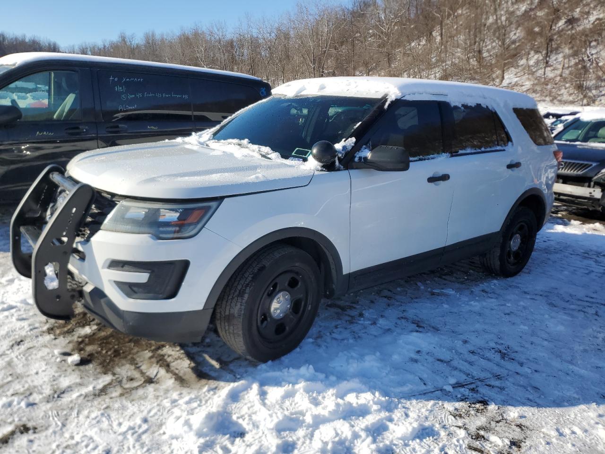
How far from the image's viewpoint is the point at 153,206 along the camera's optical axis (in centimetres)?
259

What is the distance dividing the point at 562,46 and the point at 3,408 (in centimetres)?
3162

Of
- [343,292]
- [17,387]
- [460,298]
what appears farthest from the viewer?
[460,298]

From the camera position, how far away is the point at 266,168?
304 cm

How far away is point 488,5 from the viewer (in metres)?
33.0

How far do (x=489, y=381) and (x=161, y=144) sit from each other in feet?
9.98

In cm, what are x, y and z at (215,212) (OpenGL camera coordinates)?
(-48, 8, -263)

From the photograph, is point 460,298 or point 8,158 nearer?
point 460,298

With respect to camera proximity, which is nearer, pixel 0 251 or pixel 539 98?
pixel 0 251

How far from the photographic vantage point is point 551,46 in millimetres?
27688

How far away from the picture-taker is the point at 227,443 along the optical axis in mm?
2391

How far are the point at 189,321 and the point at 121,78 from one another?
442 centimetres

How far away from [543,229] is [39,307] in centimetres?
669

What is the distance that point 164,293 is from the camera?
2615 mm

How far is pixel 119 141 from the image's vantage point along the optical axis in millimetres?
6055

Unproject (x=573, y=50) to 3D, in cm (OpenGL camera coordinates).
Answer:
(1461, 949, -2591)

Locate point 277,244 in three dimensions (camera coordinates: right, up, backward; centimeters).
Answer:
(-16, -11, -303)

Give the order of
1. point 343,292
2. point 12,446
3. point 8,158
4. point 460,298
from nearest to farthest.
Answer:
1. point 12,446
2. point 343,292
3. point 460,298
4. point 8,158

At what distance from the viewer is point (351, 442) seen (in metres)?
2.44

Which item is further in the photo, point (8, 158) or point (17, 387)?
point (8, 158)

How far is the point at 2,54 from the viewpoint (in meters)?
66.4

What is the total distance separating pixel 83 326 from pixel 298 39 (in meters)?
26.5

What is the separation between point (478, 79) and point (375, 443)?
2954 centimetres
